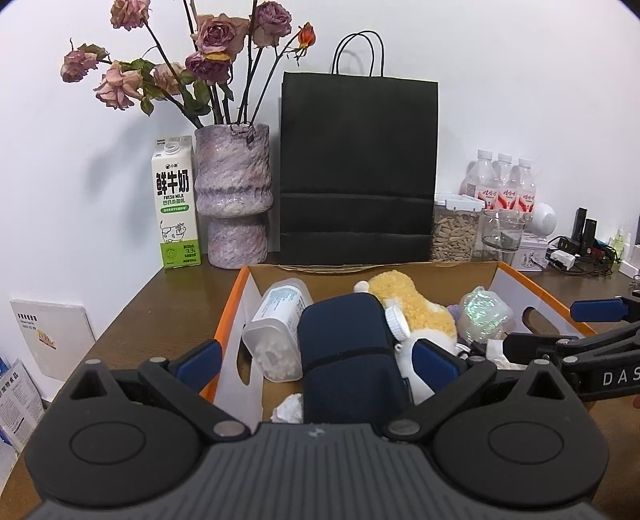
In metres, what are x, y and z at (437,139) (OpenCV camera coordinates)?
(0.190, -0.206, 0.418)

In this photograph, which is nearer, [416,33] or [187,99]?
[187,99]

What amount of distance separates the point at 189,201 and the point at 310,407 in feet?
1.357

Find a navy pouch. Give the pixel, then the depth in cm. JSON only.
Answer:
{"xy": [343, 352], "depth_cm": 20.1}

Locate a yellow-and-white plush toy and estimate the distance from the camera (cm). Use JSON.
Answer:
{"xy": [416, 315], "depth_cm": 24.9}

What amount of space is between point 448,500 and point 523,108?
766 millimetres

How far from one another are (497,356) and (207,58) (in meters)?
0.443

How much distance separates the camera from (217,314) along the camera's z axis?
364mm

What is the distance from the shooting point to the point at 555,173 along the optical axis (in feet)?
1.829

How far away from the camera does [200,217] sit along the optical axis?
1.637 feet

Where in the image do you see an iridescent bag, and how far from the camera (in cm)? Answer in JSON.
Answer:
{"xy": [480, 315], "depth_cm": 26.7}

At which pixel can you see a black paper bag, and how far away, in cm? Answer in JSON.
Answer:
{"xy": [355, 171], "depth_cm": 44.8}

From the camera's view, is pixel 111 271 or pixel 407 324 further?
pixel 111 271

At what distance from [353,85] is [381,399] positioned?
432 millimetres

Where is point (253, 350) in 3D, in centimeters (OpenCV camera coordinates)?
(-5.4, 6.9, 24.1)

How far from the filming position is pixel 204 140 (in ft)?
1.336

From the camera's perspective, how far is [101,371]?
0.072m

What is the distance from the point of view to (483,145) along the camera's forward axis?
0.535 m

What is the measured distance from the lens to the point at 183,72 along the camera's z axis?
1.176ft

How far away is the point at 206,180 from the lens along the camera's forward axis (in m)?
0.430

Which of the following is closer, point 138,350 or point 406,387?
point 406,387

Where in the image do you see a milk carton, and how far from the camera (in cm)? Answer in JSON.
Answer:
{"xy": [175, 208], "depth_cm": 46.6}

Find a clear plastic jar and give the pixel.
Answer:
(279,327)
